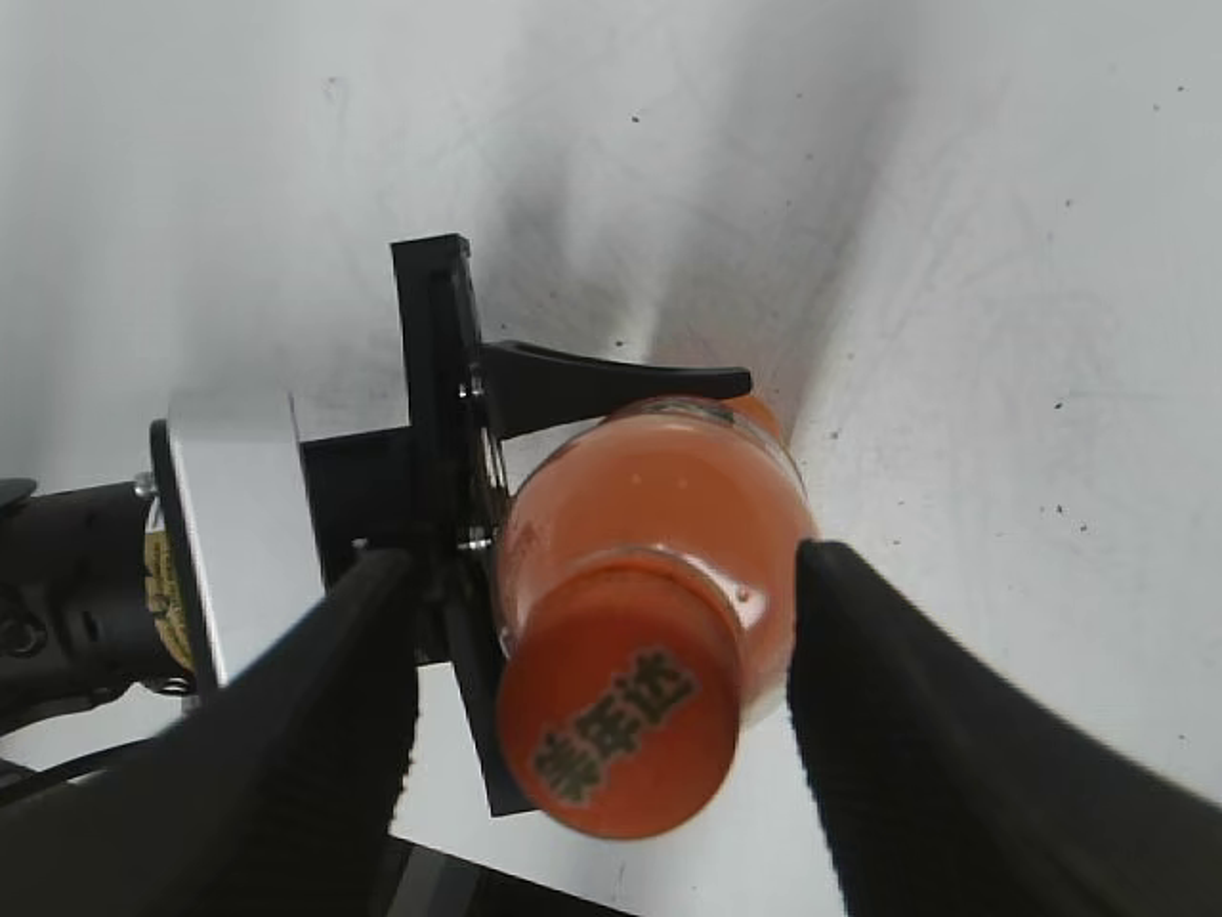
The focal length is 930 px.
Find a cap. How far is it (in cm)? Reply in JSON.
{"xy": [621, 702], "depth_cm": 10.9}
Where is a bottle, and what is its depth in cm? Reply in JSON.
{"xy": [652, 539], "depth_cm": 14.2}
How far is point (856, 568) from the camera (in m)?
0.109
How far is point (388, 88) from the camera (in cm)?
35.7
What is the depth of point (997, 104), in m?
0.314
